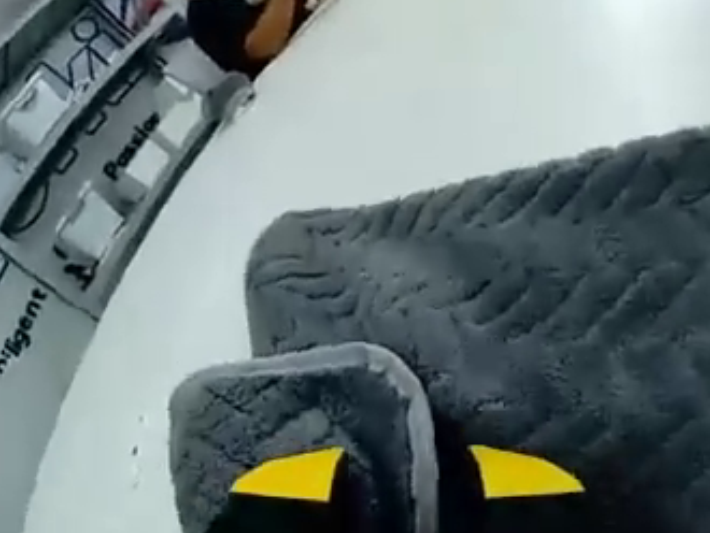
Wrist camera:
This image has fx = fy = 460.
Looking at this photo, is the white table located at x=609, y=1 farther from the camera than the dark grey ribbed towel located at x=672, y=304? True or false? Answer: True.
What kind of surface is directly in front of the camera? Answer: A smooth white tabletop
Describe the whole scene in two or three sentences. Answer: Two pieces of plush grey fabric, a small one in front of a much larger one with a ridged pattern, lie on a white surface. Two dark gripper fingers with yellow tops reach in from the bottom edge. At the upper left, beyond the surface's edge, there are pale panels with black lettering and line drawings, and a dark and tan object is partly visible at the top.
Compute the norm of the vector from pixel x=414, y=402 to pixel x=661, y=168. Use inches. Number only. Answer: 4.6
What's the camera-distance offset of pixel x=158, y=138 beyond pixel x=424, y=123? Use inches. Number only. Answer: 79.5
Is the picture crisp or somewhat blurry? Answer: Somewhat blurry
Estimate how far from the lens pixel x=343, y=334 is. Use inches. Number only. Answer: 7.3
